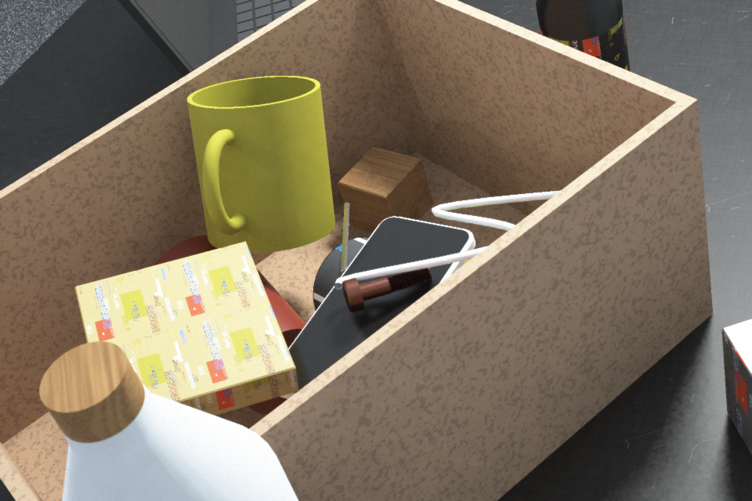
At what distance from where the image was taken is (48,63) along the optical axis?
119.9 centimetres

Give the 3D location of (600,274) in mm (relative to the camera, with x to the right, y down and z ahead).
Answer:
(124, 13, 639)

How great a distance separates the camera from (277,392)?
632 millimetres

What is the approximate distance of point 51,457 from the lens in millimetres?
781

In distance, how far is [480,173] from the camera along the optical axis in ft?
2.827

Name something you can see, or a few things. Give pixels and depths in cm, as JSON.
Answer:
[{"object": "cube", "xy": [385, 189], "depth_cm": 83.1}]

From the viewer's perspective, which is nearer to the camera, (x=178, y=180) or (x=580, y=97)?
(x=580, y=97)

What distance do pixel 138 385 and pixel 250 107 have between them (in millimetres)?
359

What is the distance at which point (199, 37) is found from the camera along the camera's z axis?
1089 millimetres

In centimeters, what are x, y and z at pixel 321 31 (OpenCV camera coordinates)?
(-3.9, -15.6, 82.0)

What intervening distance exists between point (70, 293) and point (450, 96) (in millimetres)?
300

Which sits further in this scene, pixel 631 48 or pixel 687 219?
pixel 631 48

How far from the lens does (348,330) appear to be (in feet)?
2.160

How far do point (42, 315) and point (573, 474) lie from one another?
36.7 centimetres

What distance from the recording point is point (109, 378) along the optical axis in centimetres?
36.9

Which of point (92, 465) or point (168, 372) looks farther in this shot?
point (168, 372)

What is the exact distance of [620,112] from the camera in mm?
674

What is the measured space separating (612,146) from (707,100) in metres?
0.228
